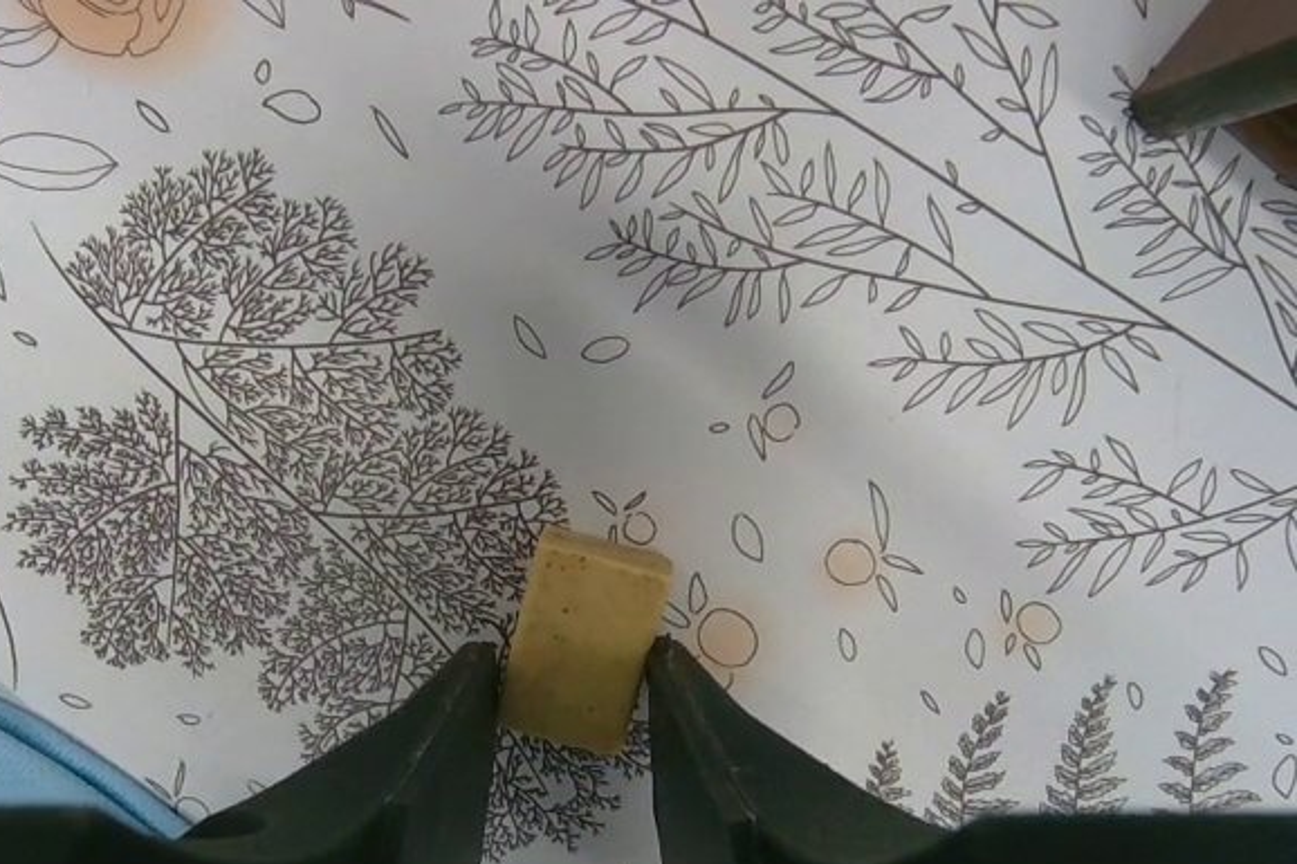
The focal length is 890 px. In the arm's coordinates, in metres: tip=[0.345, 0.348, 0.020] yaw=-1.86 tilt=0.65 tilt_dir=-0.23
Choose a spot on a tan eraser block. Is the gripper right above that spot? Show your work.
Tan eraser block: at (595, 595)
Where the gripper would land: (571, 661)
Offset right in the image ≈ 0.004 m
Offset up in the image ≈ 0.014 m
Image right, in the arm's axes = (cos(yaw), sin(yaw)) = (cos(-1.86), sin(-1.86)) = (-0.285, -0.958)
Image up, in the arm's axes = (-sin(yaw), cos(yaw)) = (0.958, -0.285)
Move = offset right × image right + offset up × image up = 0.004 × (-0.285, -0.958) + 0.014 × (0.958, -0.285) = (0.012, -0.008) m
New position = tip + move = (0.345, 0.348) + (0.012, -0.008) = (0.357, 0.340) m
Distance to move = √(0.012² + (-0.008)²) = 0.014 m
Lined up (within 0.02 m)? 0.014 < 0.02, so yes
